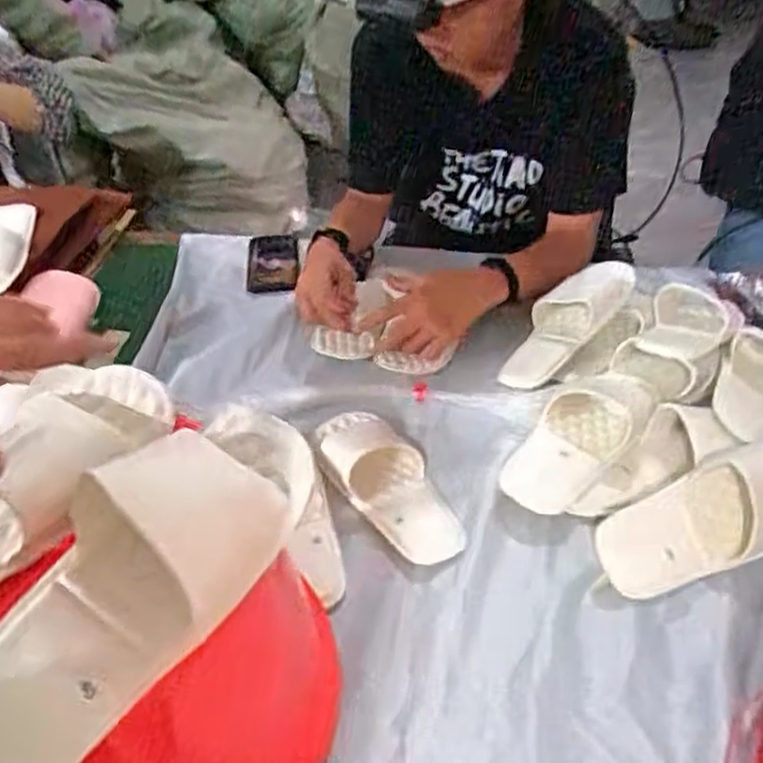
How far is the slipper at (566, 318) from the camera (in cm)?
95.1
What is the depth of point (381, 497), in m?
0.79
